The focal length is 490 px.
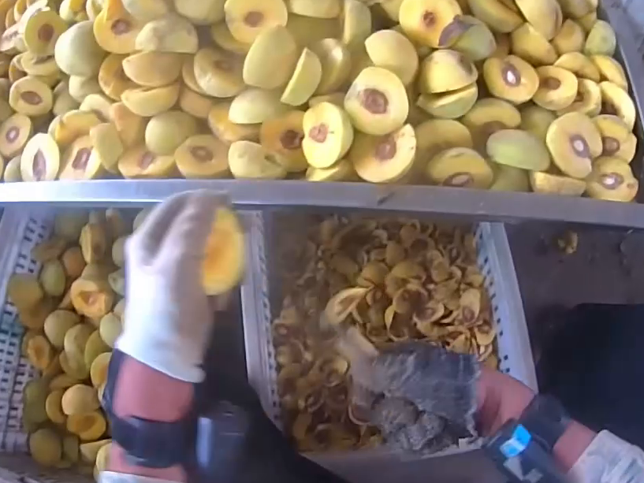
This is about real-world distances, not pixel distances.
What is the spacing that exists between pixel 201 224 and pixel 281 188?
0.147 m

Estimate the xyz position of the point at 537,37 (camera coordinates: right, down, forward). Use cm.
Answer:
(24.6, -22.7, 47.0)

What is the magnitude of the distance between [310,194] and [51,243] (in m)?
0.600

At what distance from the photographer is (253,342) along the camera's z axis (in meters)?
0.590

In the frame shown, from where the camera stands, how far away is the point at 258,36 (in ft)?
1.448

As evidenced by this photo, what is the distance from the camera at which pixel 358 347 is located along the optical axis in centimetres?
37.6

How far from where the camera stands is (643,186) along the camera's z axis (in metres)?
0.452

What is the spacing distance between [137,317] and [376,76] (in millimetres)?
301

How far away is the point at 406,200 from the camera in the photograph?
0.438 meters

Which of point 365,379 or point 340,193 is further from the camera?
point 340,193

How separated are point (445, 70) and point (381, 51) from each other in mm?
66

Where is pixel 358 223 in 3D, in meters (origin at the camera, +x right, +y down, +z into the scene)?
(0.057, -0.028, 0.757)

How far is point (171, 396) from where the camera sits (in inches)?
12.36

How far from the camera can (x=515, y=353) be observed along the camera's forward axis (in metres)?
0.576

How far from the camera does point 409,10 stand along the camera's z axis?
45.4cm

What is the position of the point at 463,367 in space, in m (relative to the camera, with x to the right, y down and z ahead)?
(0.113, 0.098, 0.363)

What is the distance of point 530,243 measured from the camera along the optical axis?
828 millimetres

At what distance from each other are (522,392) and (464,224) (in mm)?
398

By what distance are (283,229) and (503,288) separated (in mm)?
350

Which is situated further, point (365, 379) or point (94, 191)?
point (94, 191)
